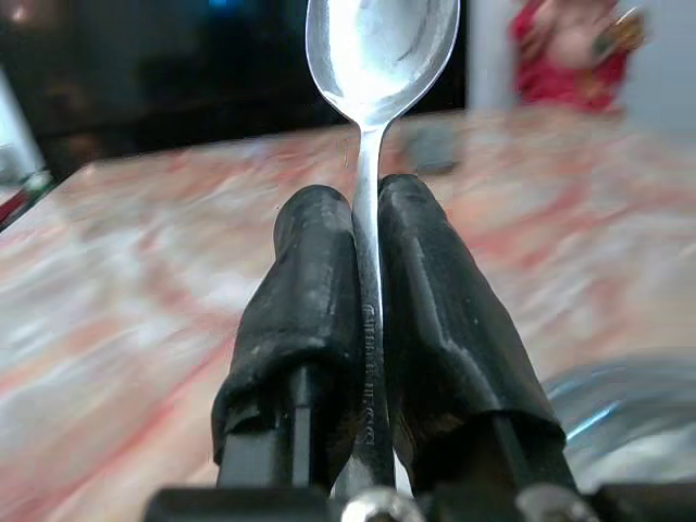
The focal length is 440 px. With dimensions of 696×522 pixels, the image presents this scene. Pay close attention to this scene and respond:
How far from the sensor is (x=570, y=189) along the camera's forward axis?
46.8cm

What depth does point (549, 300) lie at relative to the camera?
29.8 cm

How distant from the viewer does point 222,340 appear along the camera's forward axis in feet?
0.98

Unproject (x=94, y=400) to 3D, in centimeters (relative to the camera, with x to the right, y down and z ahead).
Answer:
(-15.1, 8.9, 25.9)

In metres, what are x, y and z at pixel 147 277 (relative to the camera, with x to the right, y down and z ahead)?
(-0.180, 0.022, 0.395)

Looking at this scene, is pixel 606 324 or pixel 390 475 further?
pixel 606 324

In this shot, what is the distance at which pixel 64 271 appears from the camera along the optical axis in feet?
1.40

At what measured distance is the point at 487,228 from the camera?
1.326 feet

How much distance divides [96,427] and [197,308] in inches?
4.58

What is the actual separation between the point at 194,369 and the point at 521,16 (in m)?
1.21

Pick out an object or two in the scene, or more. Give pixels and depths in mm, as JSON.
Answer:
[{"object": "upright spoon", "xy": [374, 65], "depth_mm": 116}]

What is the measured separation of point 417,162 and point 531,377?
49.0 cm

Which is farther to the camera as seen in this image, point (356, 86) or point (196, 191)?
point (196, 191)

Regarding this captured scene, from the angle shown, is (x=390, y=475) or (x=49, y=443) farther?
(x=49, y=443)

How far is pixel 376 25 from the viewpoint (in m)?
0.12

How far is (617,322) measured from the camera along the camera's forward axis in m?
0.27

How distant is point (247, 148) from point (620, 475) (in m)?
0.81

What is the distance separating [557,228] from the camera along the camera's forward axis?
391mm
